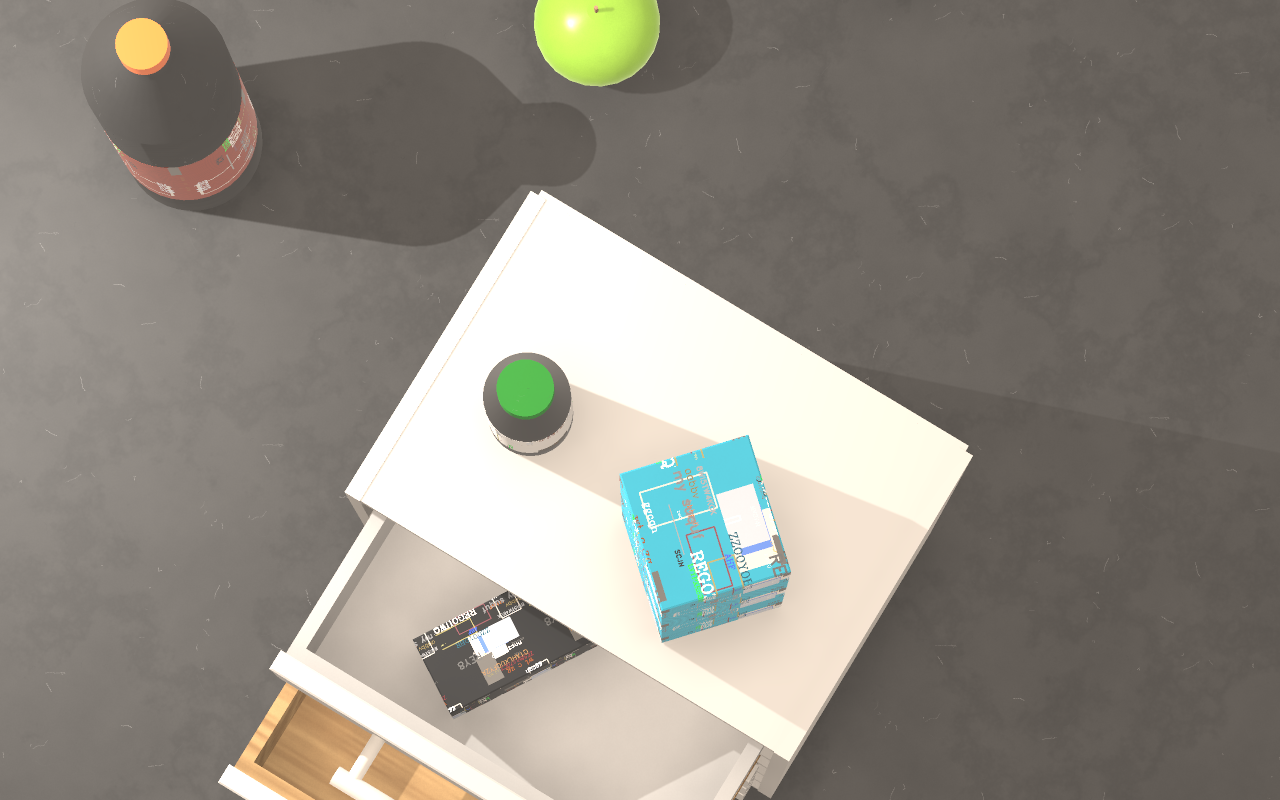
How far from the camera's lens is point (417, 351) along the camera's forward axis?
305.3 cm

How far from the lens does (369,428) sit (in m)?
3.047

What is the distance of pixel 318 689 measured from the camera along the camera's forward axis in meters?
2.612

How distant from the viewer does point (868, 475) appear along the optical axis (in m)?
2.615

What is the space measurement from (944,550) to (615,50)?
1.230 ft

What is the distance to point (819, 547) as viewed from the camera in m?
2.610

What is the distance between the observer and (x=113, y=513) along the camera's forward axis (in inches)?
119.71

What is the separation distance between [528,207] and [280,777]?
0.372m

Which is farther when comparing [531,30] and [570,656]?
[531,30]

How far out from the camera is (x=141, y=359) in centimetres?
305.3

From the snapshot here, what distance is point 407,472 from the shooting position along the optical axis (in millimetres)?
2616

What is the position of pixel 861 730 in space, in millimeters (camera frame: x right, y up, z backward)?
(138, -207, -3021)

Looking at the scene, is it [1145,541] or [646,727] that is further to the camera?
[1145,541]

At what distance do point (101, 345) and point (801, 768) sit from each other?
51.5cm

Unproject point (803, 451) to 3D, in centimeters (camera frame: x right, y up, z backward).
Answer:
(8.8, -2.8, -261.6)

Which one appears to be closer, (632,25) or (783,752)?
(783,752)

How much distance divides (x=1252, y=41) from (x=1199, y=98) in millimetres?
50
